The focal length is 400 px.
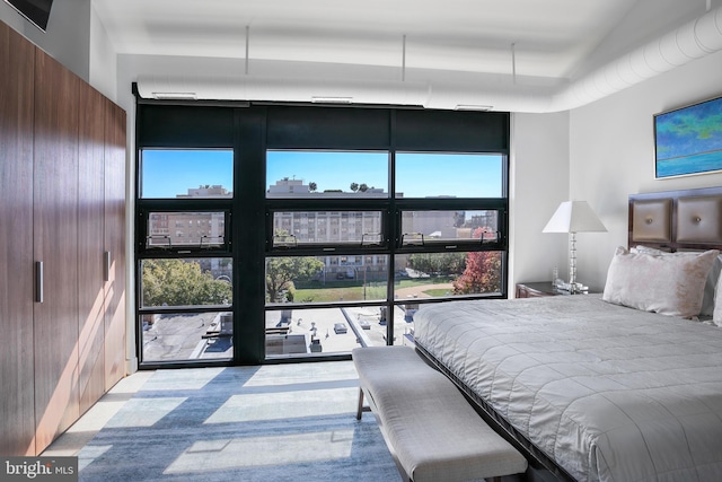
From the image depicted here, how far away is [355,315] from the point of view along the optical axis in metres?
4.38

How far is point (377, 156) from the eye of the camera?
14.0 feet

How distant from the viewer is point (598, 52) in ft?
13.0

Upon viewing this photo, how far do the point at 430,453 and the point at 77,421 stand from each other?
8.59ft

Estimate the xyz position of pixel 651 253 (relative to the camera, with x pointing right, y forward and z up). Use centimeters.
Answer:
(226, 312, -10)

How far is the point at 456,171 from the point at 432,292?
138cm

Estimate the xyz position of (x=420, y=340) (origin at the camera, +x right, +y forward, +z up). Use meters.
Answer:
(0.46, 3.11, -0.77)

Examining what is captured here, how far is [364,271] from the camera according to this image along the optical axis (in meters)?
4.34

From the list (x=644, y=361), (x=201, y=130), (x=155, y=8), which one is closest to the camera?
(x=644, y=361)

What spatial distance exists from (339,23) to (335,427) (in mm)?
3213

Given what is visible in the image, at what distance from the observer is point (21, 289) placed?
87.4 inches

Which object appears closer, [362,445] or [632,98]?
[362,445]

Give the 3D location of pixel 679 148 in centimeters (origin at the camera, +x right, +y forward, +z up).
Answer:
(250, 315, 72)

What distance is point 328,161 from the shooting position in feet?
13.8

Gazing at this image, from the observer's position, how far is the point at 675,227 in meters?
3.17

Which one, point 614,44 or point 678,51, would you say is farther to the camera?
point 614,44

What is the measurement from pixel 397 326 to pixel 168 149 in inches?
117

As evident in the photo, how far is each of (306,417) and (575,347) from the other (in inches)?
74.3

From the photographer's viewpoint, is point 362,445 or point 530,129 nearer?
point 362,445

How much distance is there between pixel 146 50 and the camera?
3.74 m

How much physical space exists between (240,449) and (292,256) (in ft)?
6.60

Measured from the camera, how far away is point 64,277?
266 cm

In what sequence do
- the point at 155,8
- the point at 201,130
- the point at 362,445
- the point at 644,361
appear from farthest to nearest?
the point at 201,130 > the point at 155,8 > the point at 362,445 > the point at 644,361
